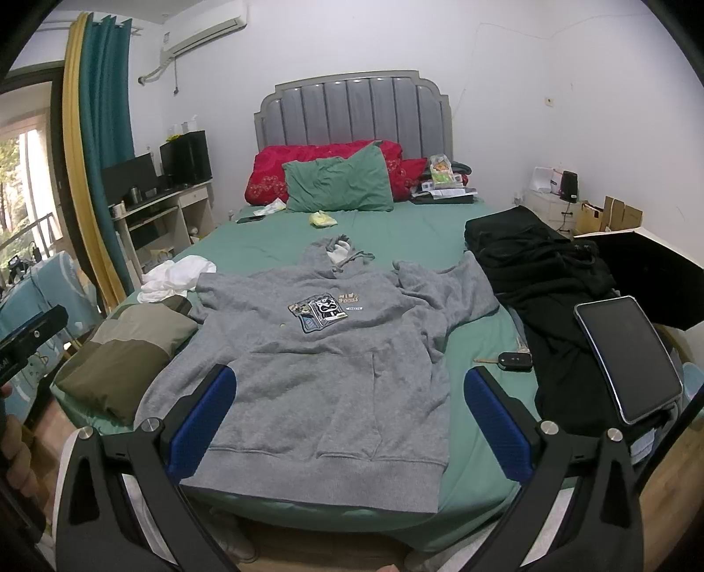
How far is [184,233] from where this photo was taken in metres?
1.80

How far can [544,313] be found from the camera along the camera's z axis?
0.43 meters

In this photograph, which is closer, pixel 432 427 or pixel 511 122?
pixel 432 427

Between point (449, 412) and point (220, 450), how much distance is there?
33.0cm

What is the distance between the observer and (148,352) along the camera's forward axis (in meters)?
0.43

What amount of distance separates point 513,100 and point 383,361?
2.33m

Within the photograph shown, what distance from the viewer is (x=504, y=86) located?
55.50 inches

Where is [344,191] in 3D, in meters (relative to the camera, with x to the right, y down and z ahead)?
(-0.023, -0.514, 1.305)

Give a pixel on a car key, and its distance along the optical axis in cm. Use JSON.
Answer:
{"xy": [513, 361], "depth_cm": 39.9}

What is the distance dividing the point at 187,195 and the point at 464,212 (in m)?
1.89

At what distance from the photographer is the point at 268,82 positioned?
1.55 m

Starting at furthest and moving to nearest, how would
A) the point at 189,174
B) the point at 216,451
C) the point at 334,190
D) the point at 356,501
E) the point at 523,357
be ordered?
the point at 189,174
the point at 334,190
the point at 523,357
the point at 216,451
the point at 356,501

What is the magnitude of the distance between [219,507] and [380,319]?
44.7cm

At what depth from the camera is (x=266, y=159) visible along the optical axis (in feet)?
5.24

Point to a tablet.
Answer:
(625,357)

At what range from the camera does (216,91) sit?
1.57m

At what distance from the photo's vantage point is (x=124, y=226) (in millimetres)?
1276

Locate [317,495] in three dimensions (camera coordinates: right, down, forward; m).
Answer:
(-0.038, 0.236, 0.251)

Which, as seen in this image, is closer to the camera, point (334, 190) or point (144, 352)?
point (144, 352)
